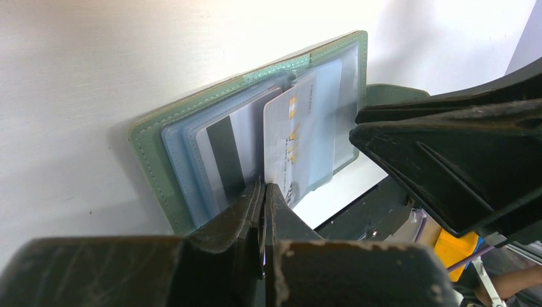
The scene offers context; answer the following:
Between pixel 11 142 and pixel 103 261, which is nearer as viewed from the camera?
pixel 103 261

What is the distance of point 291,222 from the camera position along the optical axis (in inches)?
3.48

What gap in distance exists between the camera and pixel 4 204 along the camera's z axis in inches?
3.58

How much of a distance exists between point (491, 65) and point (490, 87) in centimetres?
39.9

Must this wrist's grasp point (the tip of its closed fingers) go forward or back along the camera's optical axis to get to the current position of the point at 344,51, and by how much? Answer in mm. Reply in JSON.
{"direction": "forward", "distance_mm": 27}

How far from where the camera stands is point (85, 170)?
0.10 meters

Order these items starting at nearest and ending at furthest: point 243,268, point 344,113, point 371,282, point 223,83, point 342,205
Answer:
1. point 371,282
2. point 243,268
3. point 223,83
4. point 344,113
5. point 342,205

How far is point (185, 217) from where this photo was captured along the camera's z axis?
144 millimetres

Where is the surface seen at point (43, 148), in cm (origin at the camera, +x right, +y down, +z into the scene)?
(-7.8, -0.3, 9.2)

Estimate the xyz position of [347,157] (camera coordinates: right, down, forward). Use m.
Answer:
(0.061, 0.000, 0.235)

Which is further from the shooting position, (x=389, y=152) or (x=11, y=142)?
(x=389, y=152)

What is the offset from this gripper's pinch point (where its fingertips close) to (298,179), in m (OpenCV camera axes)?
(0.021, -0.001, 0.043)

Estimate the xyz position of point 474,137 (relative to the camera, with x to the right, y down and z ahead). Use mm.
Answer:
(99, -9, 136)

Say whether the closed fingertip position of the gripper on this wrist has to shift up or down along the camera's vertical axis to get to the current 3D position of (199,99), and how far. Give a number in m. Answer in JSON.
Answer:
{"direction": "up", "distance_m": 0.042}

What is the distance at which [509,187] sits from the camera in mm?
135

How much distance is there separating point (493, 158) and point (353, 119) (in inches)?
3.81

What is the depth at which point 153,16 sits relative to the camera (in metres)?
0.10

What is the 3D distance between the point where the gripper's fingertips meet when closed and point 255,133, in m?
0.03

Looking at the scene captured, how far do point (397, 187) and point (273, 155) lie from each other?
0.864 ft

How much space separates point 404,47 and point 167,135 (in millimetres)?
210

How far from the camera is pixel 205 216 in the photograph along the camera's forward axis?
153 millimetres

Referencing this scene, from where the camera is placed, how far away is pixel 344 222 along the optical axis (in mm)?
294

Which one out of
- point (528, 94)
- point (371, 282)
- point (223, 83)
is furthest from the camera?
point (528, 94)

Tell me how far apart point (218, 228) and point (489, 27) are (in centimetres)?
47.0

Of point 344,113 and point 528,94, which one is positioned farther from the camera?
point 344,113

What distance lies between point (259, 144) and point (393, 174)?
0.08m

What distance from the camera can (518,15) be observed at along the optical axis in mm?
451
